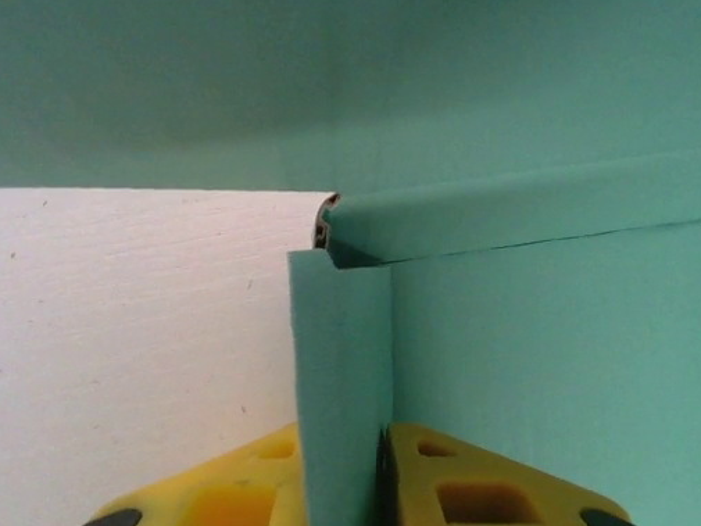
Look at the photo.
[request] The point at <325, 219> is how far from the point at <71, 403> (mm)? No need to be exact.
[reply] 55 millimetres
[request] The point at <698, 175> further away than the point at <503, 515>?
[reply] yes
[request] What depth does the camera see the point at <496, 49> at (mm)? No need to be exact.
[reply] 99 millimetres
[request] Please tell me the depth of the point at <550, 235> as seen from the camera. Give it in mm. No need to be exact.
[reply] 103 millimetres
